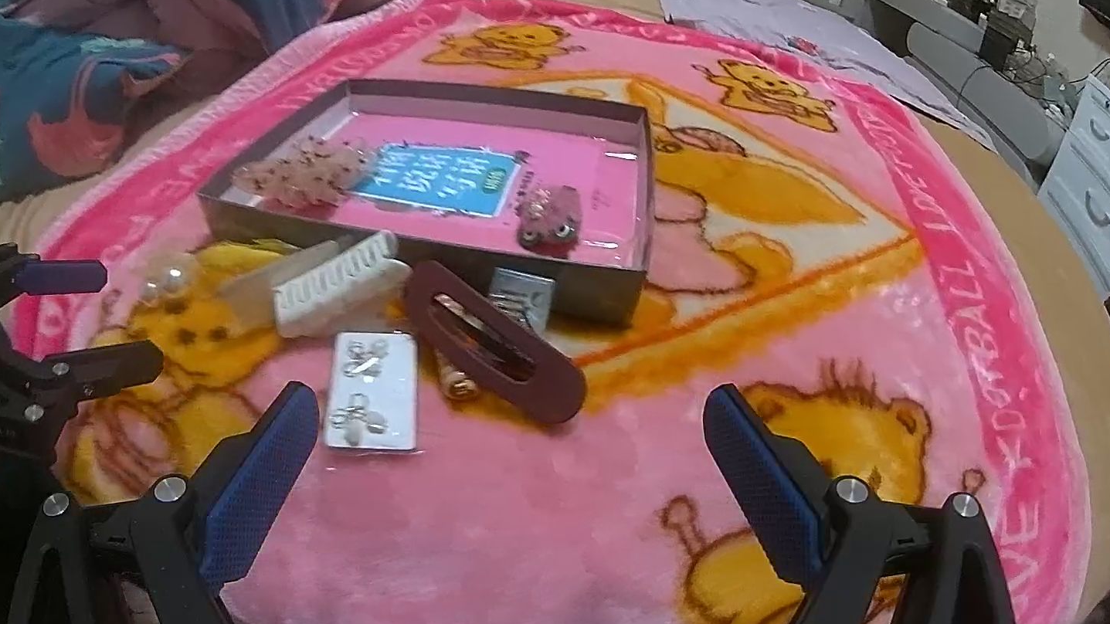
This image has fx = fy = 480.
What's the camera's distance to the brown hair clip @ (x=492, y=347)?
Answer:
21.7 centimeters.
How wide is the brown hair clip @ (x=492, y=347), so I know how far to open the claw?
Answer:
Around 3.3 centimeters, I'd say.
